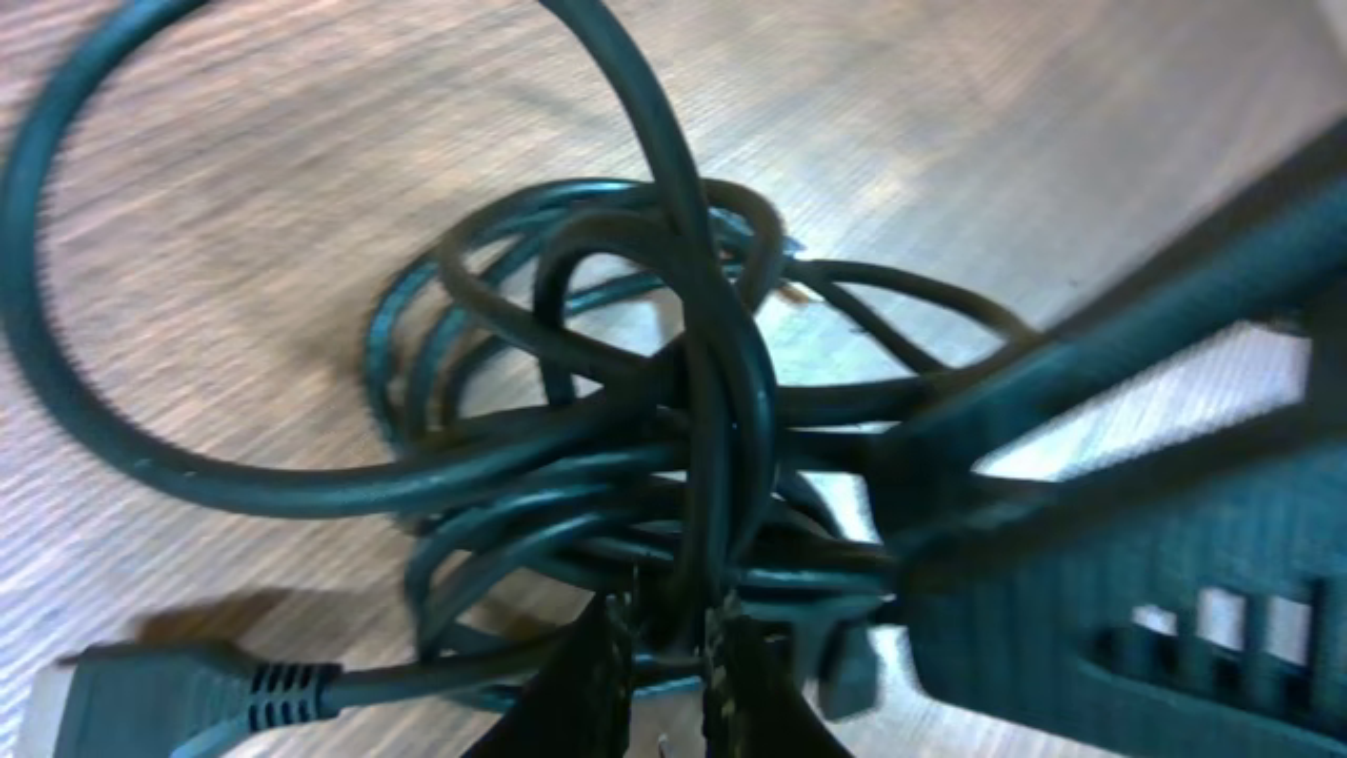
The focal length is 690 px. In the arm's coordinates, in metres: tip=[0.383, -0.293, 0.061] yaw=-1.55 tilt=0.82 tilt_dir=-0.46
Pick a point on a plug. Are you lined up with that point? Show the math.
Plug: pixel (133, 702)
Spot straight below the gripper: (668, 622)
Offset right in the picture: about -0.069 m
Offset up in the picture: about -0.016 m
Picture right, in the arm's axes = (cos(yaw), sin(yaw)) = (cos(-1.55), sin(-1.55)) = (0.021, -1.000)
Picture up, in the arm's axes = (-sin(yaw), cos(yaw)) = (1.000, 0.021)
Move = offset right * picture right + offset up * picture up = -0.069 * (0.021, -1.000) + (-0.016) * (1.000, 0.021) = (-0.017, 0.069) m
Goal = tip + move = (0.383, -0.293) + (-0.017, 0.069) = (0.366, -0.224) m
Length of the move = sqrt((-0.017)^2 + 0.069^2) = 0.071 m
Lined up (within 0.02 m)? 0.071 >= 0.02, so no
